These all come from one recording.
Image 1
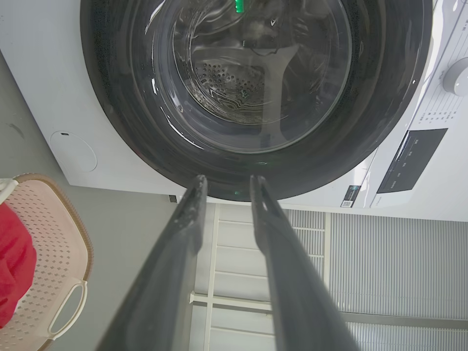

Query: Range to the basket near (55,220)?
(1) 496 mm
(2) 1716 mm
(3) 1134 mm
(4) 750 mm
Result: 1
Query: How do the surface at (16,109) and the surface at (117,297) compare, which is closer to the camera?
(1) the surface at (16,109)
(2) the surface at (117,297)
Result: 1
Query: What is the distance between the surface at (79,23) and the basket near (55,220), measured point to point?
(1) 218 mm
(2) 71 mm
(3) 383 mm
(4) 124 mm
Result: 3
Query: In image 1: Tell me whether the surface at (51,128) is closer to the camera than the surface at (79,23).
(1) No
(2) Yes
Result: 1
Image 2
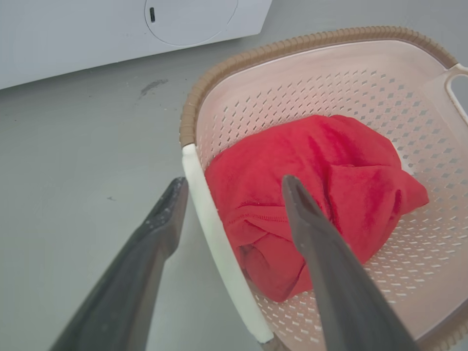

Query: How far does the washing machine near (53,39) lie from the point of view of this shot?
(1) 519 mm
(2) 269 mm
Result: 2
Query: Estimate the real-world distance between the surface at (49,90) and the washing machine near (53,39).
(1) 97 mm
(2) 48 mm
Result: 1
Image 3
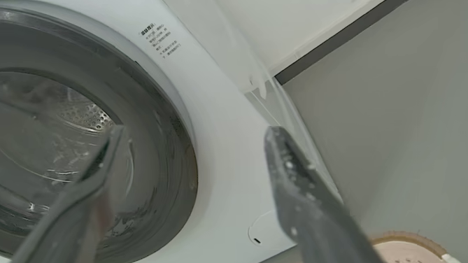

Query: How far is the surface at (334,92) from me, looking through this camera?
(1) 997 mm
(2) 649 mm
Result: 1
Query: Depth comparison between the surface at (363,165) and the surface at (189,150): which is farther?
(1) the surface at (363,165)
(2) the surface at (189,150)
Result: 1
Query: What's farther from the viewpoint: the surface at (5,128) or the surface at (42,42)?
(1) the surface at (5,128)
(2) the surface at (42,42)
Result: 1
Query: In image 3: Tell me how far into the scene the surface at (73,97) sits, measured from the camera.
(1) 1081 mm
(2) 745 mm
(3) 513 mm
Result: 3
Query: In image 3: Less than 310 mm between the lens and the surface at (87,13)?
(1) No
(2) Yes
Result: 1
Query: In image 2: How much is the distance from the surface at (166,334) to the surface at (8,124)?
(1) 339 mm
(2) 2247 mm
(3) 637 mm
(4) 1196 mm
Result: 1
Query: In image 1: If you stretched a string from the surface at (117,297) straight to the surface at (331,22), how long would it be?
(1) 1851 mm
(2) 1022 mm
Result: 2
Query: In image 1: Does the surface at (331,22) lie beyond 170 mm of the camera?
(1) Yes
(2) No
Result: 1
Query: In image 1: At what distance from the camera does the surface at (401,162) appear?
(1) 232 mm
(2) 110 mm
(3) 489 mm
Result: 3
